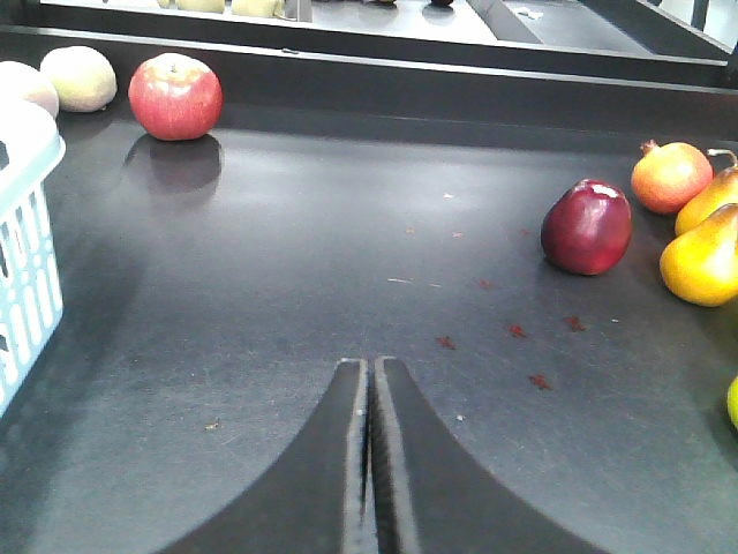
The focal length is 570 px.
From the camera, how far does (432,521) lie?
0.210 feet

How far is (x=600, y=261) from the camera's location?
0.522m

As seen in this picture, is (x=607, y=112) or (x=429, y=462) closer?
(x=429, y=462)

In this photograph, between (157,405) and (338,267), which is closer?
(157,405)

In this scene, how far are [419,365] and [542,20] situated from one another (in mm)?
1160

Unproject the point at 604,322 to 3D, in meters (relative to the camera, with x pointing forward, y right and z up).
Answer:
(0.500, 0.208, -0.056)

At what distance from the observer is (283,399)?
39.6 cm

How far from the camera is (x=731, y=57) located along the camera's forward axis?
0.912 m

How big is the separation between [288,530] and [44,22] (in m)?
0.929

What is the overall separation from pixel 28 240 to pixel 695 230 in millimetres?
528

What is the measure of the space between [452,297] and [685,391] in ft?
0.634

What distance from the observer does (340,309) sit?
1.561 ft

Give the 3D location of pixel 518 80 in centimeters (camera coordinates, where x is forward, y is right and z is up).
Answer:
(79.3, 21.0, 24.8)

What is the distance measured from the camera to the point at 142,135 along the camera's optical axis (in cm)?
68.3

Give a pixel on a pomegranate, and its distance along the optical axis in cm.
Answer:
[669, 176], 62.2 cm

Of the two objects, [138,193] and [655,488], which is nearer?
[655,488]

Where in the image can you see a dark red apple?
(587, 226)

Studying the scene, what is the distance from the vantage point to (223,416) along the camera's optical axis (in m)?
0.380

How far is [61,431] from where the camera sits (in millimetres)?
357

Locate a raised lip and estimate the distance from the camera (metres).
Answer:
[461,87], 0.794 metres
